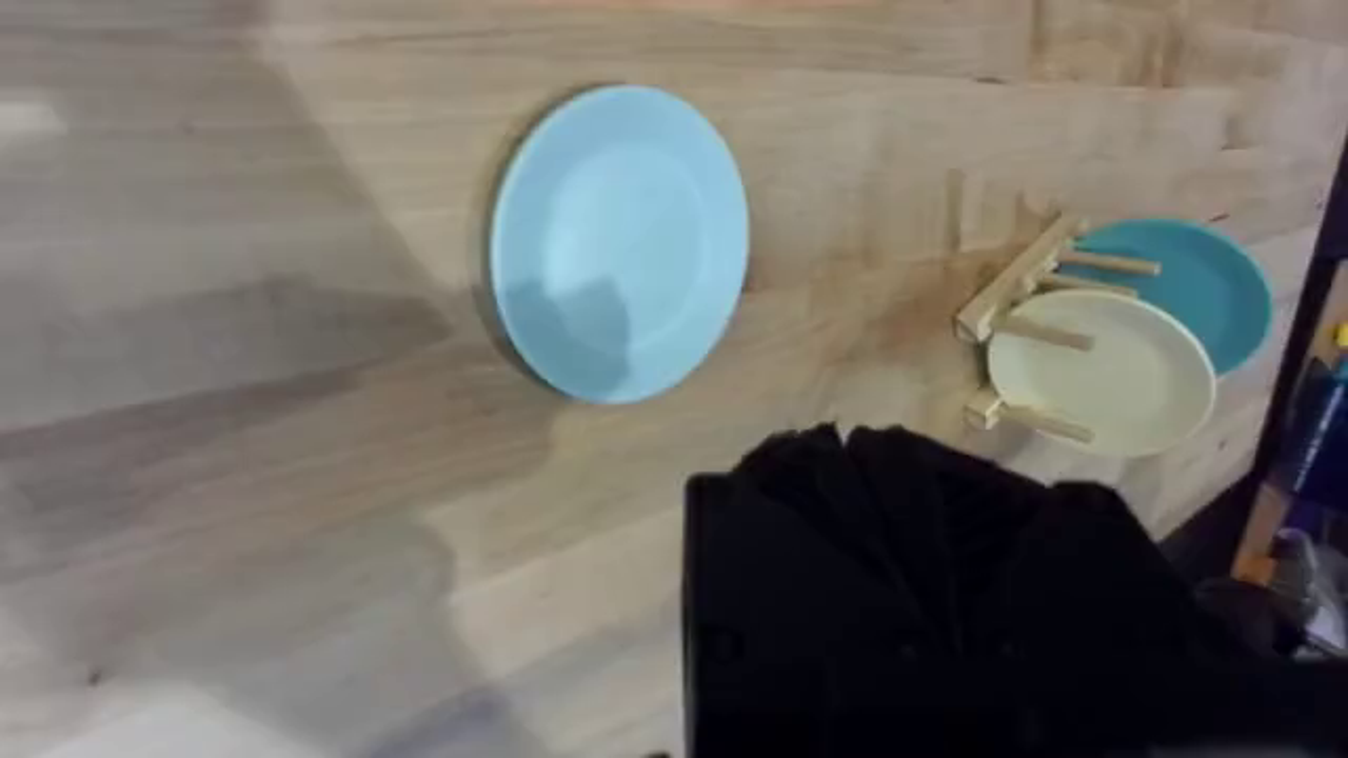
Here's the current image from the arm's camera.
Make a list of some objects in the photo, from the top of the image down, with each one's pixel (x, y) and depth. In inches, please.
1. light blue plate: [618, 255], 11.2 in
2. wooden dish rack: [1033, 270], 18.1 in
3. light blue plate: [1205, 278], 17.0 in
4. cream plate: [1146, 384], 16.3 in

